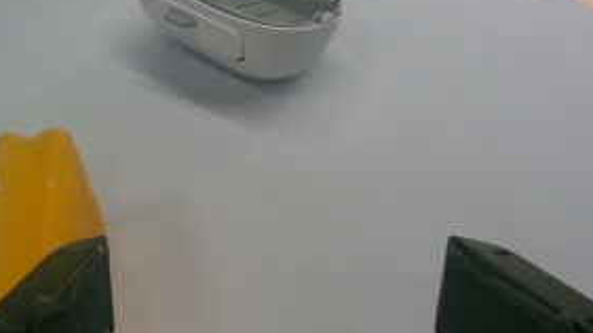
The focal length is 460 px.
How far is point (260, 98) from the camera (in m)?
0.28
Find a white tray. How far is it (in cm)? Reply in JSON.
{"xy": [243, 26], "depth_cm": 23.7}
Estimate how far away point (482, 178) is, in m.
0.24
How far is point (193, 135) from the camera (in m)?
0.27
